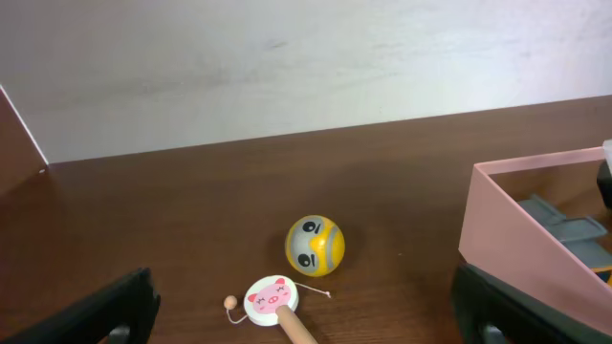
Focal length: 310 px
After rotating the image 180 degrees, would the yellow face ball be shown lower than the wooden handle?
Yes
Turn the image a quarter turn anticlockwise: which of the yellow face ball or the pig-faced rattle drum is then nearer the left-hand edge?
The yellow face ball
